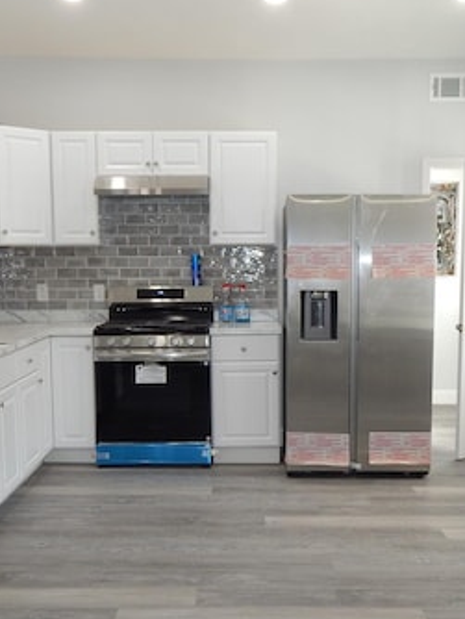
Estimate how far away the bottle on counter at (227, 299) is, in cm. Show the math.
Edges: (226, 280), (226, 323)
Actual size ≈ 32.3 cm
Size in the image = 323 - 280 = 43 px
Focal length ≈ 710 px
Distance from the camera = focal length × actual size / size in the image = 710 × 32.3 / 43 = 533.3 cm
